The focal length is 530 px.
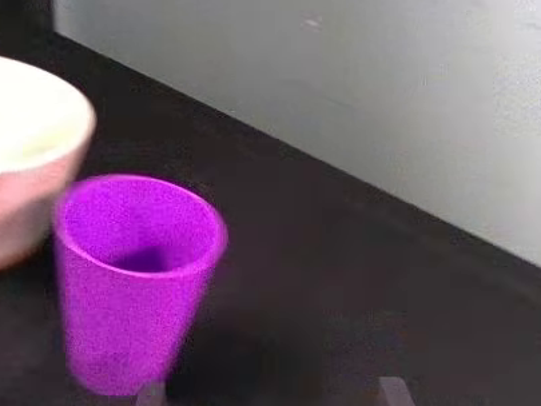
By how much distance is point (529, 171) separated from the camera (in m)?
0.693

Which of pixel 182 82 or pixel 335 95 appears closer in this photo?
pixel 335 95

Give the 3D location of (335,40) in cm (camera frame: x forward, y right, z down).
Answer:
(73.7, 9.0, -22.5)

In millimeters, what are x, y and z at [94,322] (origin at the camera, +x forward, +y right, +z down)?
(200, -69, 47)

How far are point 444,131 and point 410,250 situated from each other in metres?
0.374

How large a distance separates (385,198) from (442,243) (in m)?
0.059

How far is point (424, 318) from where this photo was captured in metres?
0.342

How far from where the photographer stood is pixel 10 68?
301 mm

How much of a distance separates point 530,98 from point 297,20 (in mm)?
322

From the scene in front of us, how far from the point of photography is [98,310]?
0.195 meters

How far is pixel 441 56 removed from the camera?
2.247 feet

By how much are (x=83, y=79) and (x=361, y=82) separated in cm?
39.9

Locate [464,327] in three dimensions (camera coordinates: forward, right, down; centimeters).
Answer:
(34.5, 12.4, 8.0)

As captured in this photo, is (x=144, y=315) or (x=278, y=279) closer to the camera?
(x=144, y=315)

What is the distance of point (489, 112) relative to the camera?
0.687 m

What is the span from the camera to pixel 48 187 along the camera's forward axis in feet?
0.818

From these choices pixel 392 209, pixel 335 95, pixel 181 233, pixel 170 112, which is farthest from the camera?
pixel 335 95

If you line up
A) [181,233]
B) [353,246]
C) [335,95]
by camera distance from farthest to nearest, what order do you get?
[335,95]
[353,246]
[181,233]

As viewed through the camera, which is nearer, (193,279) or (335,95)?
(193,279)

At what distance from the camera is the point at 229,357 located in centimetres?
28.0

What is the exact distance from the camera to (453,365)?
318mm

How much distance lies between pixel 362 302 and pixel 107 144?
0.227 meters

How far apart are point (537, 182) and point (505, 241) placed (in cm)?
9.5
